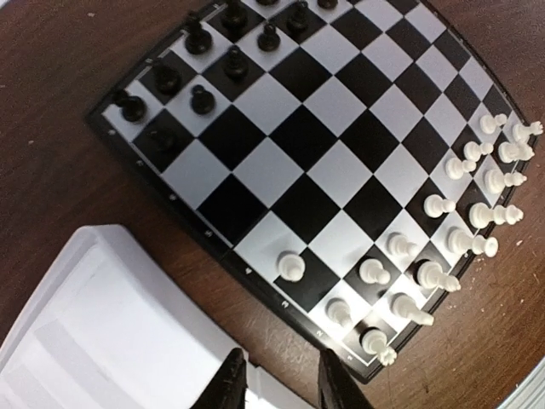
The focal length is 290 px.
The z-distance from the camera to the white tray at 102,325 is 6.9in.
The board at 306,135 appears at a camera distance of 6.9in.
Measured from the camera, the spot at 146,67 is 6.5in away.
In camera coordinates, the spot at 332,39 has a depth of 6.9in.
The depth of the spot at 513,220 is 5.8in.
